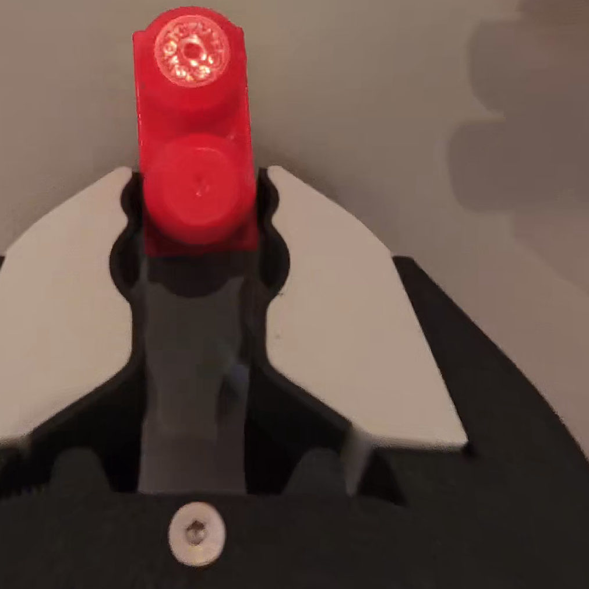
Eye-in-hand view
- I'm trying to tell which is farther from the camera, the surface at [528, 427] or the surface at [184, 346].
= surface at [184, 346]
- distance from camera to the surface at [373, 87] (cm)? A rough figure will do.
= 15
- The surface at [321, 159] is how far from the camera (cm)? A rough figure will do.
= 15
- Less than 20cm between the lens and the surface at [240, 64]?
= Yes.
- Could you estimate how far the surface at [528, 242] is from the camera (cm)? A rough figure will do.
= 17
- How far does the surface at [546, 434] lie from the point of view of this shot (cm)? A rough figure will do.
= 7
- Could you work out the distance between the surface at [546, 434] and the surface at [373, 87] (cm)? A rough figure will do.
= 11
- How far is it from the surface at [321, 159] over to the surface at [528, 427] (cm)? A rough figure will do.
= 10
